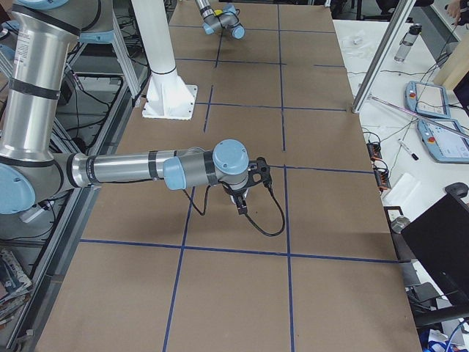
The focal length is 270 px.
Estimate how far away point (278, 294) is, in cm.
92.9
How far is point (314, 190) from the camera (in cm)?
116.7
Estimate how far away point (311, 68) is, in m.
1.675
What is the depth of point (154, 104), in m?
1.455
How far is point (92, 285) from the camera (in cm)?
94.4
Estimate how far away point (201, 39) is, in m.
1.861
